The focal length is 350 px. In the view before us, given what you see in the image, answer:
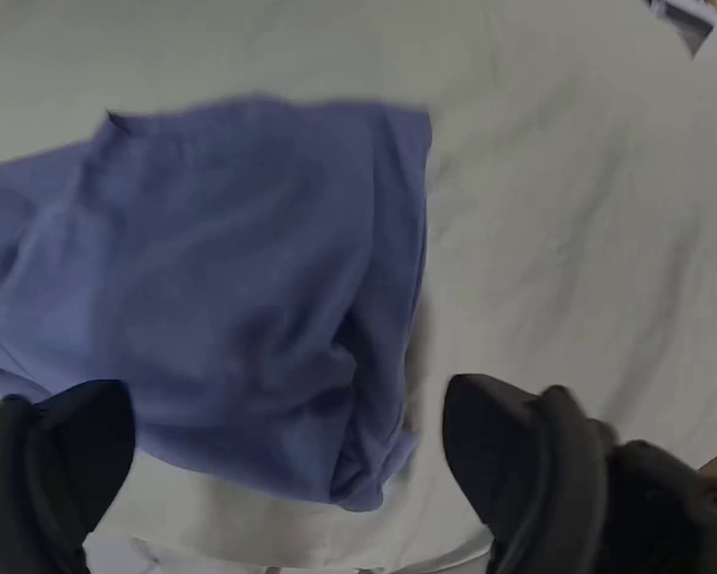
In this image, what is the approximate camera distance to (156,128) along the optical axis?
0.549 feet

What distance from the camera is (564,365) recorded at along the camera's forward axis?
0.528 feet

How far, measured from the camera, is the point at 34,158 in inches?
6.33

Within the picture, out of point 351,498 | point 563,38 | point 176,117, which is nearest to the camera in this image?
point 351,498

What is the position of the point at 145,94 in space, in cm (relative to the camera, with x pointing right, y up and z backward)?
(-13.7, 12.4, -17.1)

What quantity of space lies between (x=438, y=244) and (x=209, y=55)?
18.6cm

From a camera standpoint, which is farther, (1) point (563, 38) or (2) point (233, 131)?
(1) point (563, 38)

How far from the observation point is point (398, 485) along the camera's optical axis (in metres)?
0.152

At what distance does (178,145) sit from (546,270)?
213 millimetres

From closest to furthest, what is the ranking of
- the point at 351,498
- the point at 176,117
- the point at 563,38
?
the point at 351,498
the point at 176,117
the point at 563,38

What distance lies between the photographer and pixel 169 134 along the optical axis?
16.7 centimetres

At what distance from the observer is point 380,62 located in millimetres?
179

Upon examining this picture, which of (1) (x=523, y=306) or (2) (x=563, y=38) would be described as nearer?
(1) (x=523, y=306)

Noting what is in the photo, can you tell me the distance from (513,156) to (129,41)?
28.8 cm

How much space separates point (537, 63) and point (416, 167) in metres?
0.131

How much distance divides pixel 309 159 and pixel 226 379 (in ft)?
0.382

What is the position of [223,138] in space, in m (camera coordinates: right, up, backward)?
(-0.072, 0.081, -0.167)

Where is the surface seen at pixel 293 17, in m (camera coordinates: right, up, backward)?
(-0.035, 0.179, -0.181)

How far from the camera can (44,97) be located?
172 millimetres

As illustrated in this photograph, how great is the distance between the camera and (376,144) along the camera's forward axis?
16.8 centimetres

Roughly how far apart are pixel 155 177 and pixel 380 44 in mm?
161

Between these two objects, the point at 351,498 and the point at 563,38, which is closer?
the point at 351,498

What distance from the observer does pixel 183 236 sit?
15.9cm
